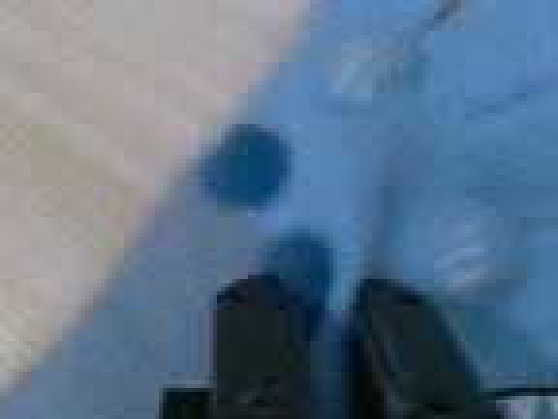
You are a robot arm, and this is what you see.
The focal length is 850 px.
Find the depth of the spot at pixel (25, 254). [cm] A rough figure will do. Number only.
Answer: 14
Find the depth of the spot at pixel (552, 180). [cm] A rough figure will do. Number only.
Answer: 10
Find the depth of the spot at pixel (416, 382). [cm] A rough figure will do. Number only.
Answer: 7
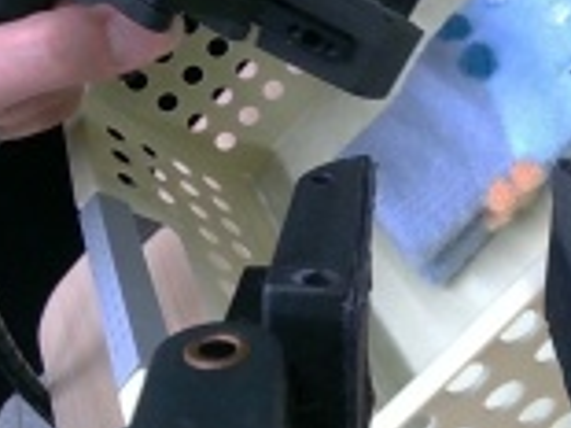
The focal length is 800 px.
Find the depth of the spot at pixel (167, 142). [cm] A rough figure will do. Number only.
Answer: 33
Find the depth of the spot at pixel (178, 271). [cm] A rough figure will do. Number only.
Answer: 37
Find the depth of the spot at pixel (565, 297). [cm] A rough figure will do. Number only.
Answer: 9
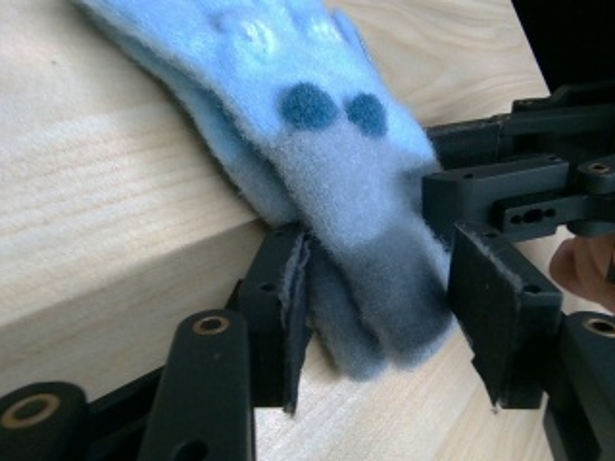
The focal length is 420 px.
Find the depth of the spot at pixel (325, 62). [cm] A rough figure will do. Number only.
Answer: 10
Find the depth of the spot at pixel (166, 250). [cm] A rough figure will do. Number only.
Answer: 9
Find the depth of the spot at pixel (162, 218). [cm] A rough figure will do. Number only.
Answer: 9
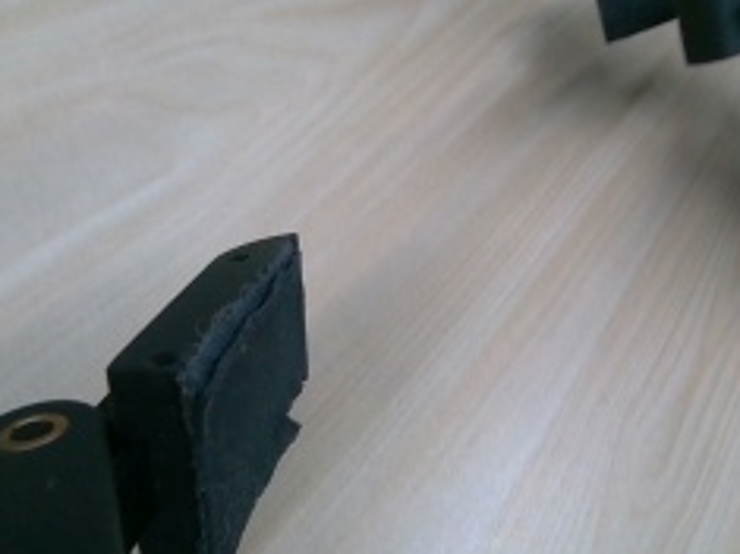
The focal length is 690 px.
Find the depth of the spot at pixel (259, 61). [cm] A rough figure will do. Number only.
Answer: 22
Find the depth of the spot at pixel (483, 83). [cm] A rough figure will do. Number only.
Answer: 25
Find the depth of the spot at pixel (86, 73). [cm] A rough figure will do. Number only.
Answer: 19
